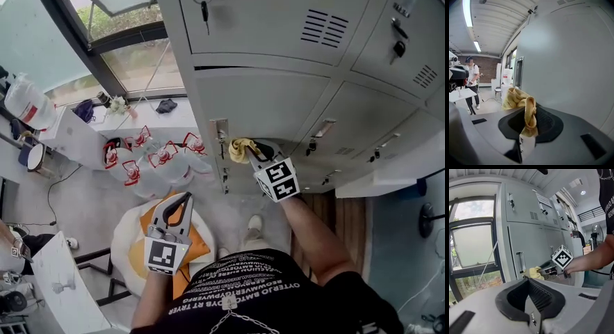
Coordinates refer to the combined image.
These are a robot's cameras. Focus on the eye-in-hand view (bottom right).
The point at column 504, row 236 or the door at column 530, row 238, which one's closer? Answer: Comparing the door at column 530, row 238 with the point at column 504, row 236, the nearer to the camera is the point at column 504, row 236.
Quick check: how far is the door at column 530, row 238 from the cloth at column 534, row 272 in millimeters? Answer: The vector from the door at column 530, row 238 to the cloth at column 534, row 272 has a length of 195 millimetres.
Estimate the distance between the camera and the cloth at column 534, row 272. Report lengths in millimeters. Answer: The cloth at column 534, row 272 sits 295 millimetres from the camera.
In this photo, does the point at column 572, row 238 lie less than 400 millimetres from the point the shot was taken from? (Y/N) Answer: N
I'm wondering how far the point at column 476, row 268 is from the point at column 506, row 259. Report lengths in millimeters. Answer: In the real scene, the point at column 506, row 259 and the point at column 476, row 268 are separated by 838 millimetres, point to point.
Compare the depth of the point at column 506, row 259 and the point at column 545, row 220. Which is farther? Answer: Depth comparison of the point at column 506, row 259 and the point at column 545, row 220: the farther is the point at column 545, row 220.
Work out how far the point at column 565, row 237 is from the point at column 572, row 238. Report lengths in millimeters. Answer: Measured point to point, the point at column 565, row 237 and the point at column 572, row 238 are 256 millimetres apart.
how far away is the point at column 565, row 237 from the camera in this shot
Report lengths in millimeters. Answer: The camera sees the point at column 565, row 237 at a depth of 650 millimetres.
